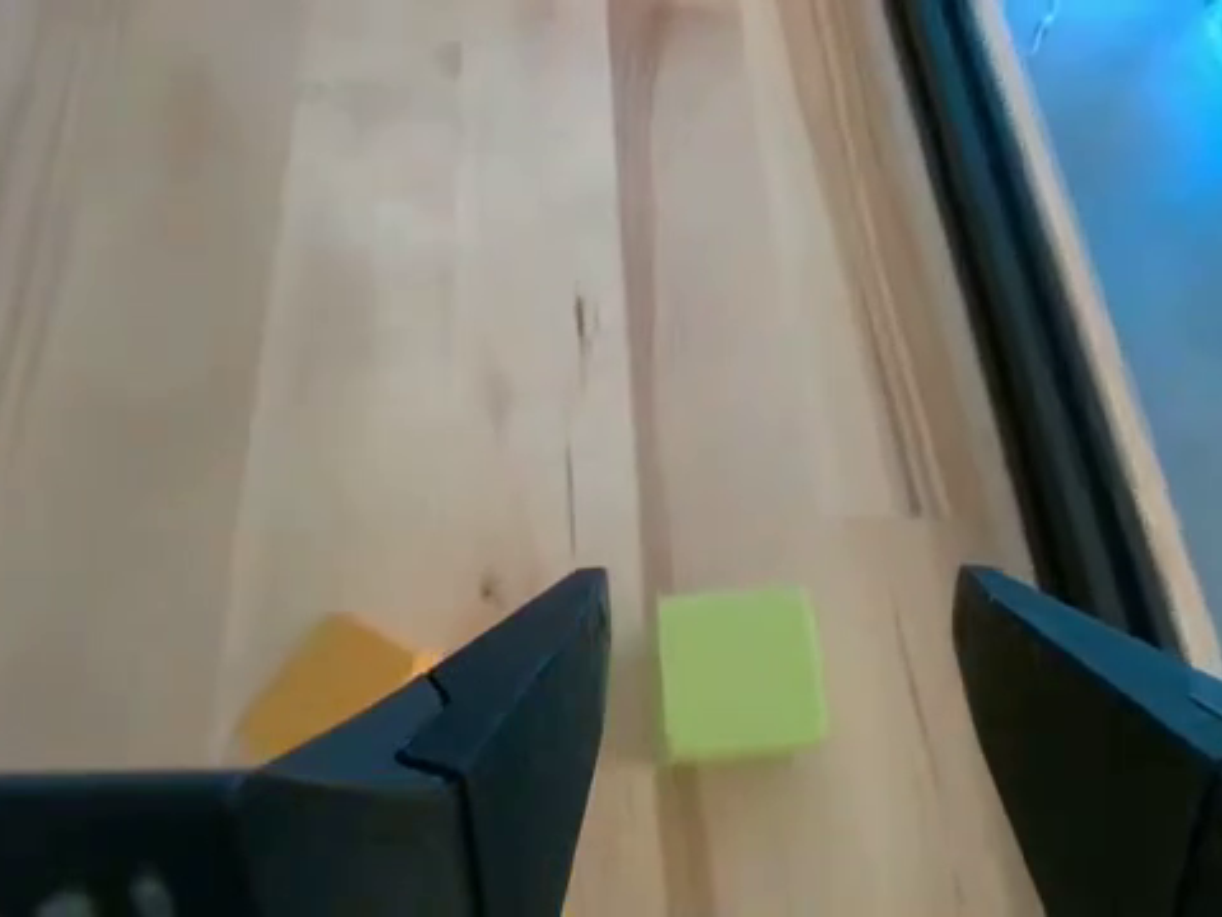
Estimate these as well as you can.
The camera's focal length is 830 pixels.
The orange block at (350,666) — depth? Roughly is fine. Don't use digits. One hundred fifty-six millimetres.
Estimate the camera's range to the green block at (739,658). Roughly is fine. Don't use digits. One hundred fifty-five millimetres.
the green block at (739,658) how wide
Roughly is fine. Don't use digits. Thirty millimetres.
How much is the distance from the orange block at (350,666) to the green block at (739,658)? Roughly is fine. Don't use digits. Seventy-four millimetres.
